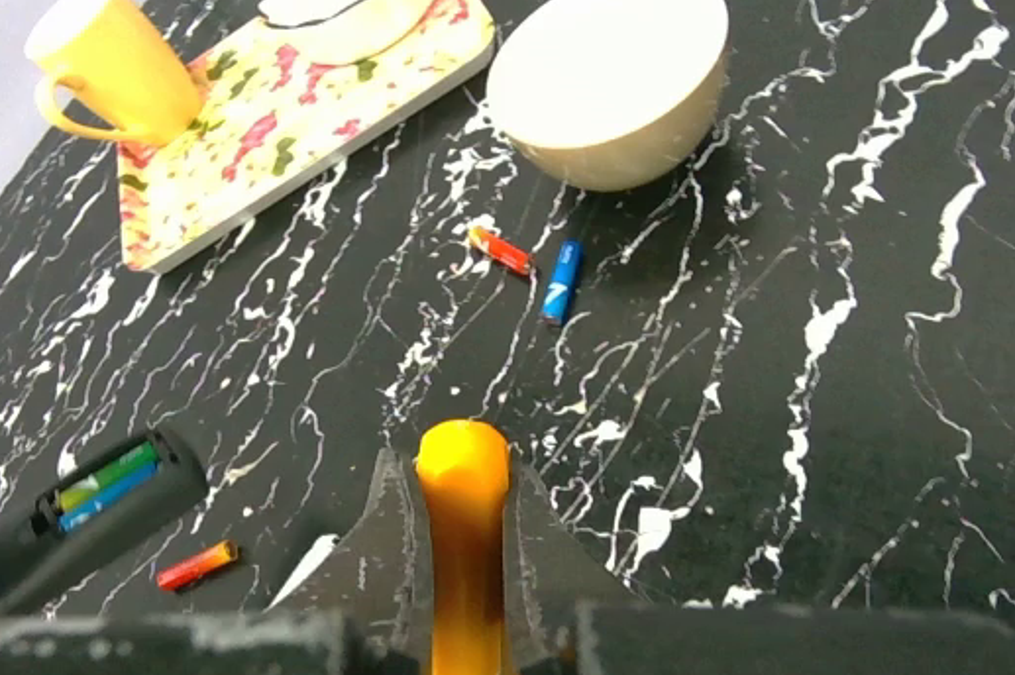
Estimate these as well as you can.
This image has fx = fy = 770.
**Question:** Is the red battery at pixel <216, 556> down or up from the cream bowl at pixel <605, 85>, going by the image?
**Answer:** down

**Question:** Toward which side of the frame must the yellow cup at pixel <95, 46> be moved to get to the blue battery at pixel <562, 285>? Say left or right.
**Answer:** right

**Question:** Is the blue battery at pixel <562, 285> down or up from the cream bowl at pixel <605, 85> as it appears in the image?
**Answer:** down

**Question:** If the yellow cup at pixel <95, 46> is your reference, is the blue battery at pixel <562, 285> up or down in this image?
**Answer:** down

